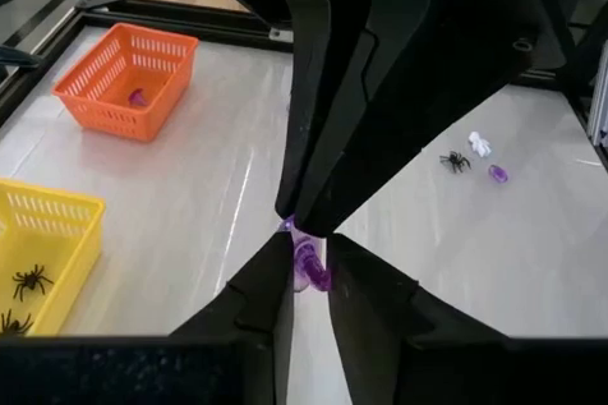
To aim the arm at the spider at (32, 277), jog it 8 inches to the left and 6 inches down.
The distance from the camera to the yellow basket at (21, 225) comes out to 15 inches.
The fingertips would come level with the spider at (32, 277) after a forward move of 8 inches.
